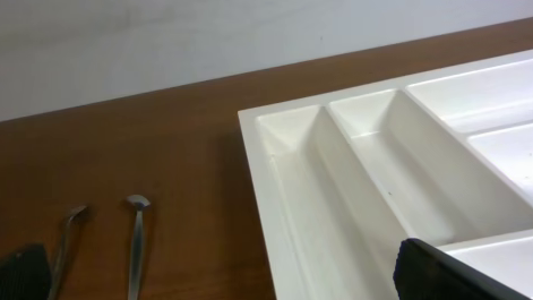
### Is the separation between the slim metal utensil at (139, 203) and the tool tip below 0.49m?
Yes

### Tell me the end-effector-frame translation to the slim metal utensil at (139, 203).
Left by 0.091m, down by 0.167m and forward by 0.244m

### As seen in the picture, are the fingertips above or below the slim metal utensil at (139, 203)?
Below

